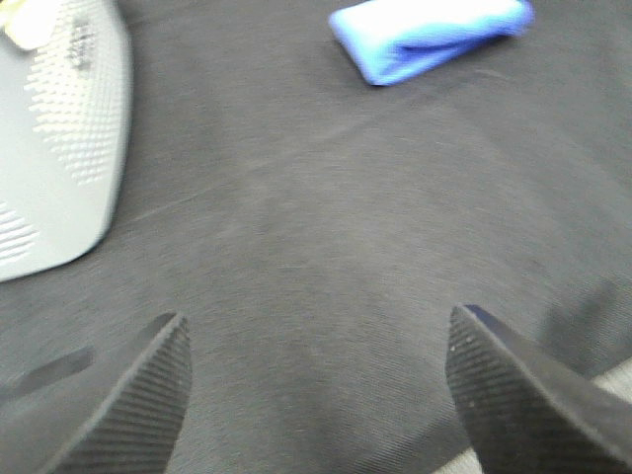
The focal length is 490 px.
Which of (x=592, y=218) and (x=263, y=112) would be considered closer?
(x=592, y=218)

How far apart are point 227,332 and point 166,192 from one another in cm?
15.1

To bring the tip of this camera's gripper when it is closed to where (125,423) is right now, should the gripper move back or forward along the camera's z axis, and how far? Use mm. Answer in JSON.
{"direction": "back", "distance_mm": 37}

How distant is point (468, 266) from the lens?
37.7cm

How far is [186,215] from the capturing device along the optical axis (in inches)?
16.81

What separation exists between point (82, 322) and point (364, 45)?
0.346m

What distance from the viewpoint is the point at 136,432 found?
3.50 inches

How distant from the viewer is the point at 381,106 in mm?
479

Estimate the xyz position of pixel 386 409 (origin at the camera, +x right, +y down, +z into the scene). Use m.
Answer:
(0.048, 0.129, 0.326)

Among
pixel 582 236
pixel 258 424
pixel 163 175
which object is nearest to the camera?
pixel 258 424

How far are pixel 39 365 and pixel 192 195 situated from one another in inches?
6.96

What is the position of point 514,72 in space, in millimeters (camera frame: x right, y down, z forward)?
(199, -142, 487)

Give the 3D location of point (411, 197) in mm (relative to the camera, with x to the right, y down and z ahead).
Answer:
(83, -16, 418)

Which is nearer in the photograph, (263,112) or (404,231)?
(404,231)

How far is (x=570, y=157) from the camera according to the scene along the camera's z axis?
0.425 metres

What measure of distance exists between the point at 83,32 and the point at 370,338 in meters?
0.343

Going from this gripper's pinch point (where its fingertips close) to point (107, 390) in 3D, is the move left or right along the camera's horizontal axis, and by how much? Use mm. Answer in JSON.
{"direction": "left", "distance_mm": 34}

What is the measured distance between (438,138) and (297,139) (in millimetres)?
132

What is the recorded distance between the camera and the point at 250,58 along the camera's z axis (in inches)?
21.05

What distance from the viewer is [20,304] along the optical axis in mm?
394

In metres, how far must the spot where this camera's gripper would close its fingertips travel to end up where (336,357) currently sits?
0.238

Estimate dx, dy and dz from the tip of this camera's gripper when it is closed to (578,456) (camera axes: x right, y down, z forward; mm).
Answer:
(36, 1, -54)

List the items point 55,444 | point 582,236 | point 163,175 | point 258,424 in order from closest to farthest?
1. point 55,444
2. point 258,424
3. point 582,236
4. point 163,175

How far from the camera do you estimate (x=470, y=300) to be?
1.189 ft

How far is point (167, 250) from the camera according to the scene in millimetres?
409

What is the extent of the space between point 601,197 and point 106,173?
0.411 meters

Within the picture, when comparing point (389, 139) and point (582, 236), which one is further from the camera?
point (389, 139)
